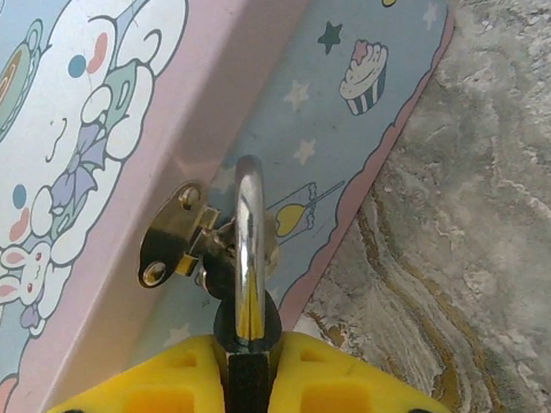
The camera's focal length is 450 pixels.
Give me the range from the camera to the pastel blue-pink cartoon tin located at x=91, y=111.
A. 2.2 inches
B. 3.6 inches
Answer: B.
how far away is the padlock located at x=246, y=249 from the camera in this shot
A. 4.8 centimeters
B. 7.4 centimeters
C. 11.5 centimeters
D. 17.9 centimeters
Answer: B.
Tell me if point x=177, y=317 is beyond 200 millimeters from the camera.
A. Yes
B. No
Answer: B.
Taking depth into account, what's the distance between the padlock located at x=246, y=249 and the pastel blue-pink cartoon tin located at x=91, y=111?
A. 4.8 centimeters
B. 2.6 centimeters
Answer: A.
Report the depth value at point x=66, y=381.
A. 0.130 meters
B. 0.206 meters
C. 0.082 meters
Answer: C.
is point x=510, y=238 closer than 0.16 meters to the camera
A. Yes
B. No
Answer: A.
